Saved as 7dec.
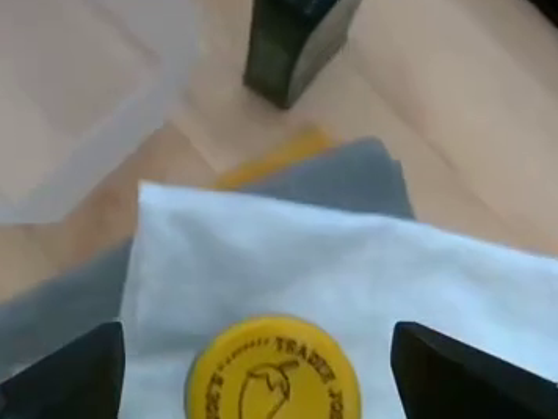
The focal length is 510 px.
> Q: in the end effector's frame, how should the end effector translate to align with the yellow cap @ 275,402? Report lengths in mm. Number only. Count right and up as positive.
[6, -23]
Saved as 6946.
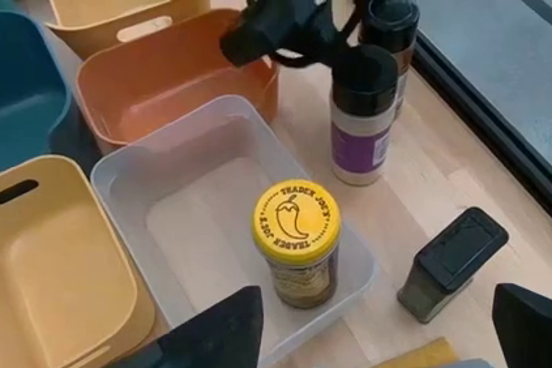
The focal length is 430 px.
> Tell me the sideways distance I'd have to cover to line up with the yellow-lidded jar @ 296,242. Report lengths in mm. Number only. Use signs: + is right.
-31
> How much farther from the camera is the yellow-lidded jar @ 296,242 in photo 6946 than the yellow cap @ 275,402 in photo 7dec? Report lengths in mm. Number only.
97
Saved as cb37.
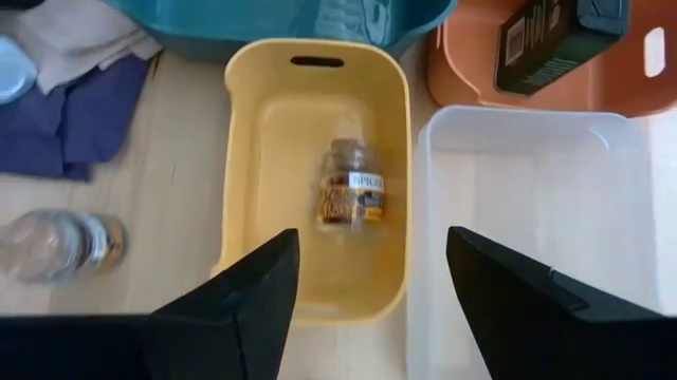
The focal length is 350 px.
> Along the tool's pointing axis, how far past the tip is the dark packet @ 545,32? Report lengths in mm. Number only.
136
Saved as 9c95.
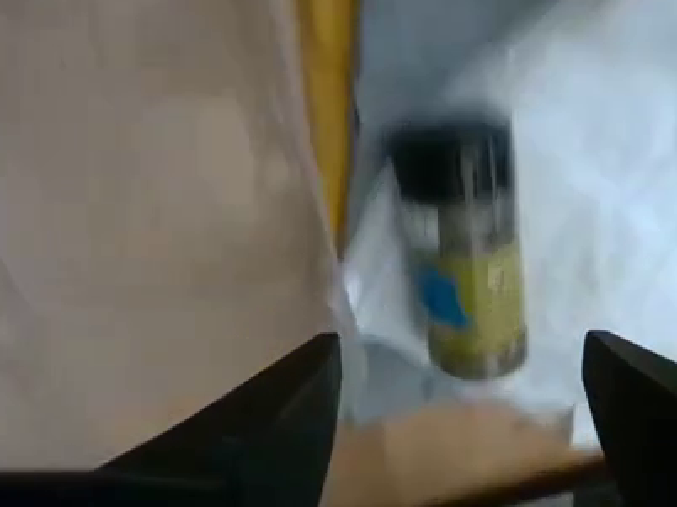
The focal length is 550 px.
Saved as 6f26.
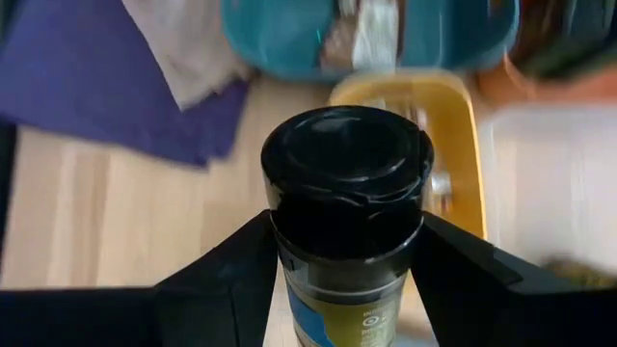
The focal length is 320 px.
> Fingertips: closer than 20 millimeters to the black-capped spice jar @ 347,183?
nope
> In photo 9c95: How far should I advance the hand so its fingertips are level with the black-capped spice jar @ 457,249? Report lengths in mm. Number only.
97
